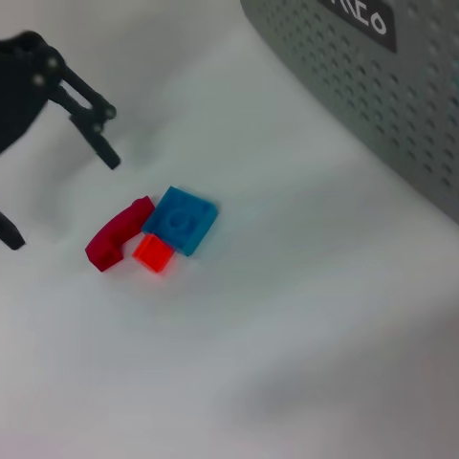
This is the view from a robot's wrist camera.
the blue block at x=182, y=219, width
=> about 34 mm
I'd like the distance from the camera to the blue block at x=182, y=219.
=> about 327 mm
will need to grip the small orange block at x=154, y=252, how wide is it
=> about 19 mm
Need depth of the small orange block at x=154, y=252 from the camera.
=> about 322 mm
